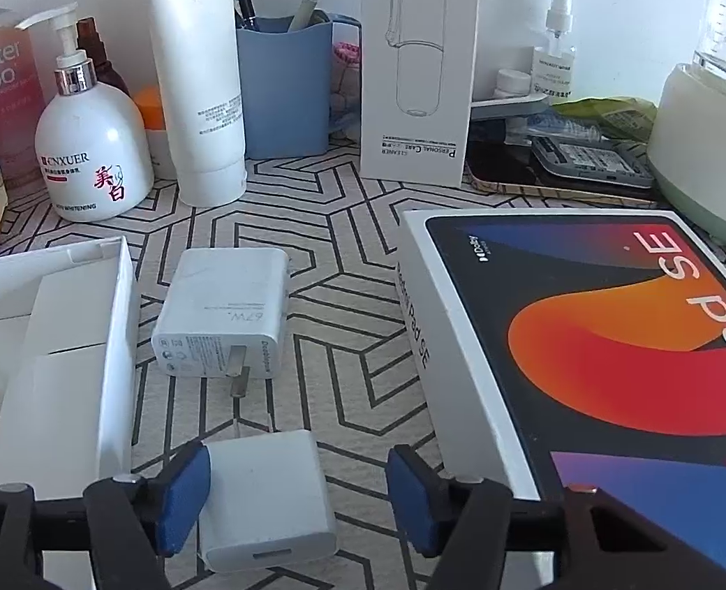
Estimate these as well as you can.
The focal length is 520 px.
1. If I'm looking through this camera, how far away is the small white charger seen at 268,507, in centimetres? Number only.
13.6
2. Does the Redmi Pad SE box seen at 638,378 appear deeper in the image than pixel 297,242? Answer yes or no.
no
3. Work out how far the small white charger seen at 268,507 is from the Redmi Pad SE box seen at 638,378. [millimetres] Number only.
141
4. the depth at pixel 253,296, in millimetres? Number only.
221
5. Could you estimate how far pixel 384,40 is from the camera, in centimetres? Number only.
29.8
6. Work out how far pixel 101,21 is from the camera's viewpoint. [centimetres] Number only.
34.1
